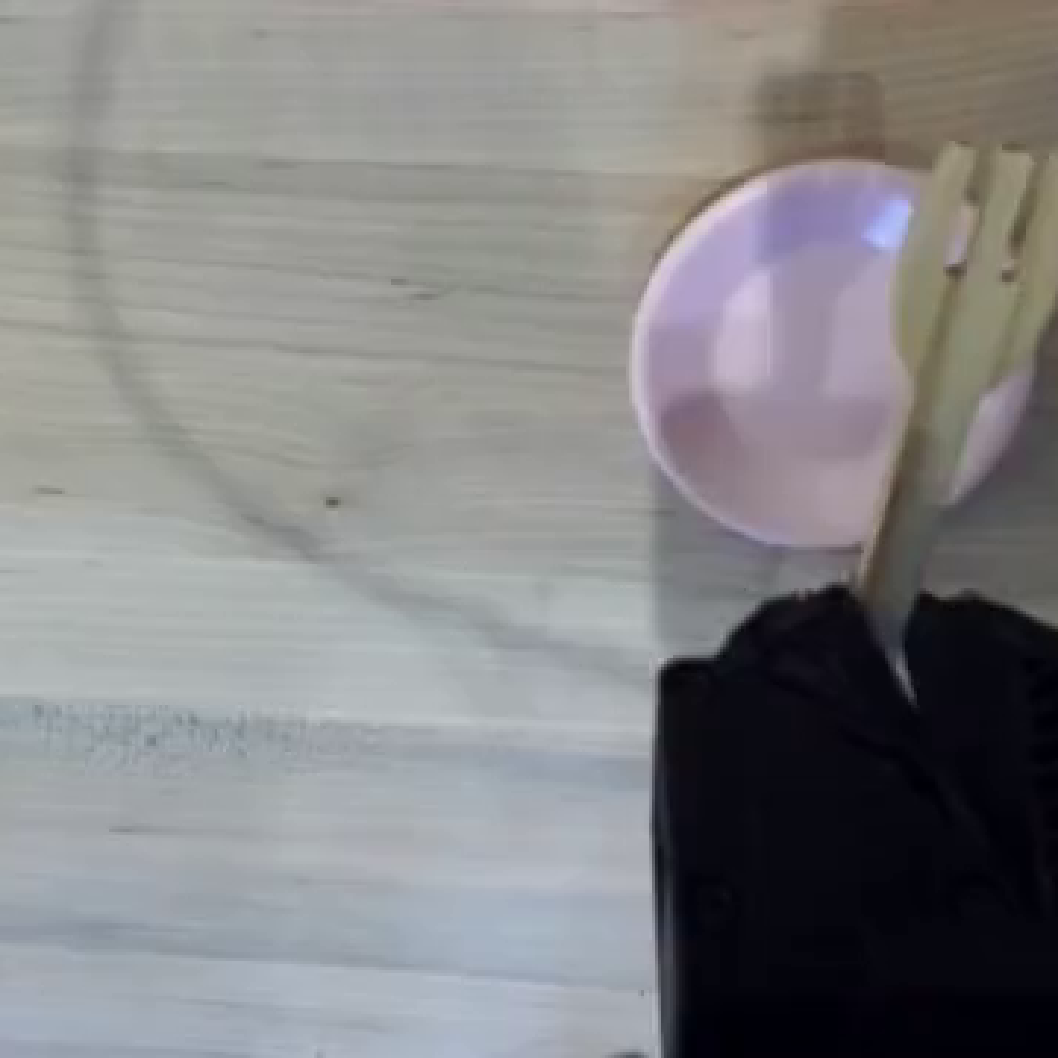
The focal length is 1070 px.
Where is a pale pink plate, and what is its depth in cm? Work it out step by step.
Position in the image: (771, 386)
Edges: (766, 541), (777, 171)
Apparent size = √((777 − 766)² + (541 − 171)²) = 370 px
Physical size ≈ 7.6 cm
Distance = focal length × physical size ÷ apparent size = 1070 × 7.6 ÷ 370 = 22.0 cm
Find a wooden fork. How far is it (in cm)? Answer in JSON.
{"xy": [974, 307], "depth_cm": 18.4}
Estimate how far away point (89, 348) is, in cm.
23.4
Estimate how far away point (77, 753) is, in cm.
28.6
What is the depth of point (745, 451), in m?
0.227
